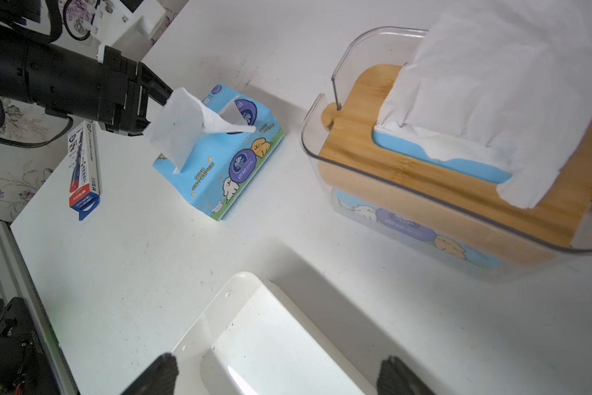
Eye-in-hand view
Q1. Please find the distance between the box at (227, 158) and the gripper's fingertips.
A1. I'd put it at 229 mm.

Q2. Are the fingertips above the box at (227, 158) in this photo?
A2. No.

